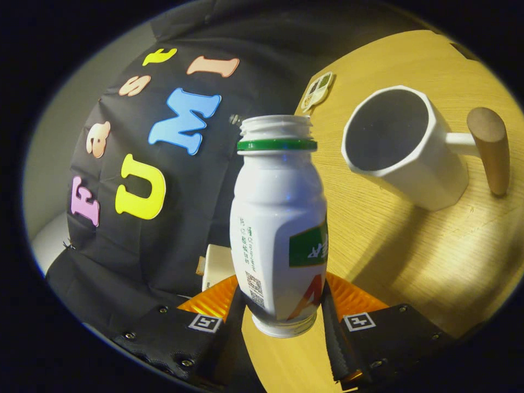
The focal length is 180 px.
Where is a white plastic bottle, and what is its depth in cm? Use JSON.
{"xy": [279, 229], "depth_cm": 7.4}
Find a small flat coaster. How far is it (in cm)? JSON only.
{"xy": [317, 90], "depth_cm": 50.7}
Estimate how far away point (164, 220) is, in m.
0.693
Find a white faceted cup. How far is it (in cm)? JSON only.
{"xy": [400, 149], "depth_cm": 14.7}
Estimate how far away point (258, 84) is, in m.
0.736
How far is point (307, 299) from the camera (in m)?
0.092
